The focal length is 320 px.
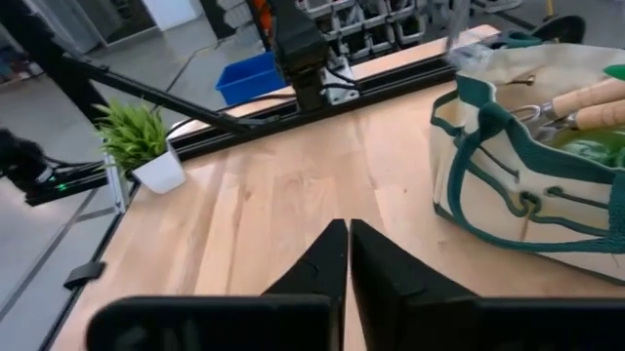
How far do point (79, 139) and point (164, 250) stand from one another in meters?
3.068

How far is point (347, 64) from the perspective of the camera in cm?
66.8

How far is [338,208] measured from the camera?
1.333ft

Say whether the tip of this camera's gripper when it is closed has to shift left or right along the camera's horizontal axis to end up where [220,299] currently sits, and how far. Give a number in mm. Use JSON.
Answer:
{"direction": "left", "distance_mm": 21}

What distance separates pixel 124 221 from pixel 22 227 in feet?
9.454

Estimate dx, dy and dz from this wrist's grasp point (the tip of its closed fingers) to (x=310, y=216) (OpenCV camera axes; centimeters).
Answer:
(-1.6, 3.2, 30.1)

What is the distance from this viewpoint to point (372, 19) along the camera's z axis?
6.735 feet

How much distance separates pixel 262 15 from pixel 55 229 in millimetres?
2343

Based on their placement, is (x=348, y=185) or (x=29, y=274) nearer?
(x=348, y=185)

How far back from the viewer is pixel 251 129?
59.2cm

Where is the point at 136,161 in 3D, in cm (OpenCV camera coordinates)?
(-28.3, -2.6, 50.0)

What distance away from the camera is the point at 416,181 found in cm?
39.8

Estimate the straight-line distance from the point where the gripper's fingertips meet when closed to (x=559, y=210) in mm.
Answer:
170

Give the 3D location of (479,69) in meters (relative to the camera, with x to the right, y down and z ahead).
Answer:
(0.158, -0.103, 0.299)

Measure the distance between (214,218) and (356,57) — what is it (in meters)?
1.985

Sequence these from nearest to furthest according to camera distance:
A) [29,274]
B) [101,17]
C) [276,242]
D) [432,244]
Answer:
[432,244]
[276,242]
[29,274]
[101,17]

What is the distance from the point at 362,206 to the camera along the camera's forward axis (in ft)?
1.295

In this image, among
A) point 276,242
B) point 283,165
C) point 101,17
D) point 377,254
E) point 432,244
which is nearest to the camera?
point 377,254

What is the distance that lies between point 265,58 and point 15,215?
2.577 meters

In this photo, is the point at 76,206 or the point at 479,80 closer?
the point at 479,80

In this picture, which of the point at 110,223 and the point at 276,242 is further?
the point at 110,223

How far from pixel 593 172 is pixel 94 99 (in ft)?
2.103

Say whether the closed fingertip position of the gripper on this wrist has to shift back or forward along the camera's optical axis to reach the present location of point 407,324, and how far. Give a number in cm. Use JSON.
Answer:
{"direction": "back", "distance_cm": 5.5}

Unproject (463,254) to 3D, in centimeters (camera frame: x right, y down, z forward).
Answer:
(14.6, 7.5, 30.7)

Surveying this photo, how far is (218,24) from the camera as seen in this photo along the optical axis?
13.315ft

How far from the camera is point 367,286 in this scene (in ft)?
0.260

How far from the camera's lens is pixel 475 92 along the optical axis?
0.248 meters
